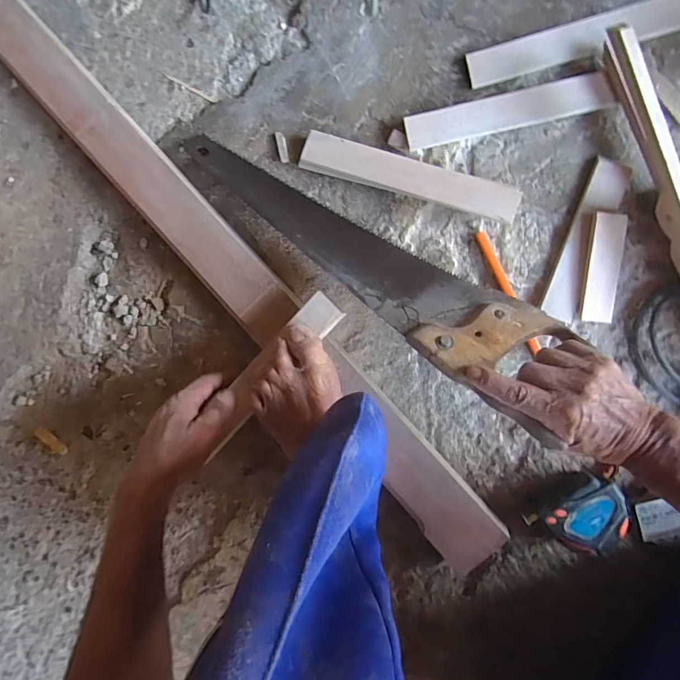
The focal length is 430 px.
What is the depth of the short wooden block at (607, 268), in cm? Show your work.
Edges: (611, 212), (596, 323)
Actual size ~ 12.2 cm
Size in the image = sqrt((611 - 596)**2 + (323 - 212)**2) = 112 px
Distance from the camera = focal length * actual size / size in the image = 430 * 12.2 / 112 = 46.8 cm
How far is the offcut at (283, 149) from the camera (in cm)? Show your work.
Edges: (278, 131), (285, 164)
Actual size ~ 3.9 cm
Size in the image = sqrt((285 - 278)**2 + (164 - 131)**2) = 34 px
Distance from the camera = focal length * actual size / size in the image = 430 * 3.9 / 34 = 49.3 cm
